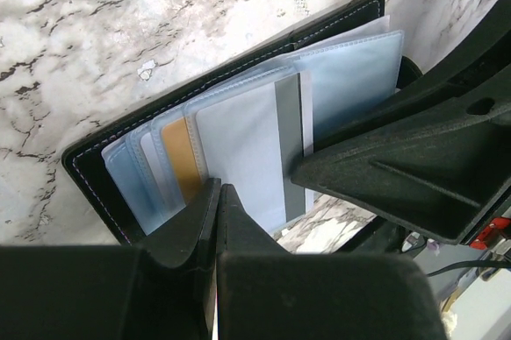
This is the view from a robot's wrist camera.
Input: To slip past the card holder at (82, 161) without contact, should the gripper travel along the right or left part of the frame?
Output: right
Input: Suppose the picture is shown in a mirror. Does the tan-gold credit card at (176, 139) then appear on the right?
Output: yes
